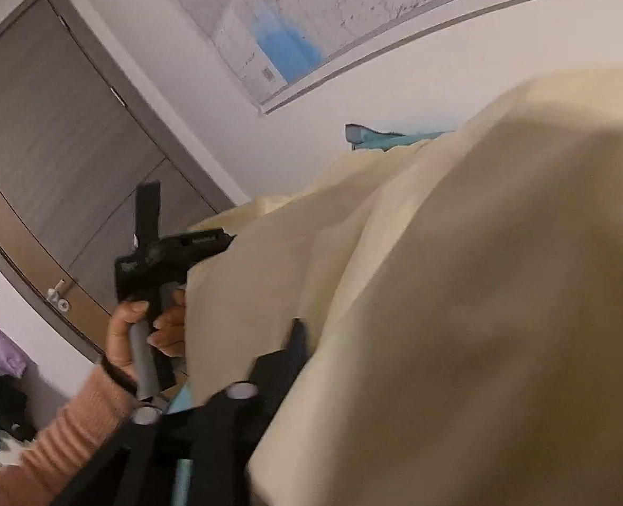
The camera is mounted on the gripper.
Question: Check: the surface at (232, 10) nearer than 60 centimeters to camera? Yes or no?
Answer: yes

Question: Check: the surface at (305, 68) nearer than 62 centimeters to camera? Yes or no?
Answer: yes

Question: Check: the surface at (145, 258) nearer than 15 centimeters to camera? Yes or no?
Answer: no

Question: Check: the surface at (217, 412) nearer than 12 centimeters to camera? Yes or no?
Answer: yes

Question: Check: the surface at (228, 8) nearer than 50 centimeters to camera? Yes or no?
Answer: yes

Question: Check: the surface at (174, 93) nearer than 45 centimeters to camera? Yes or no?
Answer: no

